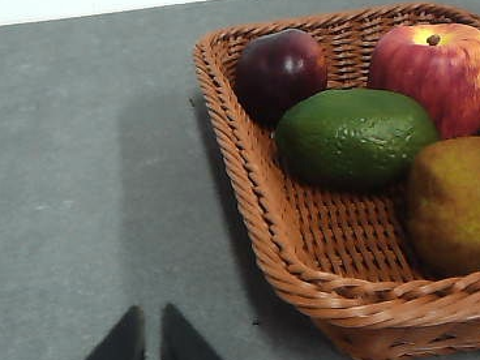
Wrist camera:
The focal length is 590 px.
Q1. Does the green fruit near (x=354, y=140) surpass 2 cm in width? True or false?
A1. True

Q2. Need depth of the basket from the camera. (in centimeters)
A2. 30.0

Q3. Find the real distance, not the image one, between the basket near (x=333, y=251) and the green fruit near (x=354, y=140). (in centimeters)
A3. 6.0

